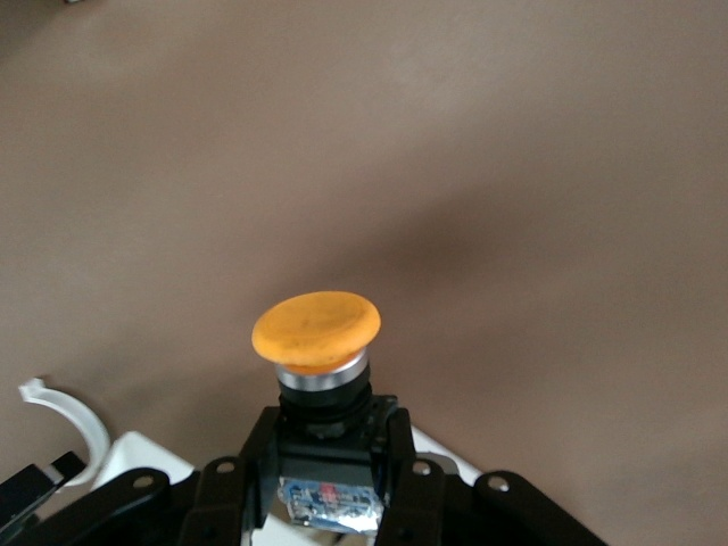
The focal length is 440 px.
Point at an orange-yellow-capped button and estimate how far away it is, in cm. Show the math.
Location: (314, 330)
Opposite edges: (256, 351), (377, 310)
Apparent span = √((377 - 256)² + (351 - 310)²) = 128 px
True span ≈ 4.0 cm
Distance from the camera = focal length × true span / apparent span = 440 × 4.0 / 128 = 13.8 cm
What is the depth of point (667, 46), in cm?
38.8
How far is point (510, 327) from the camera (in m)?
0.502
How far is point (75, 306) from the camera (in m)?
0.574
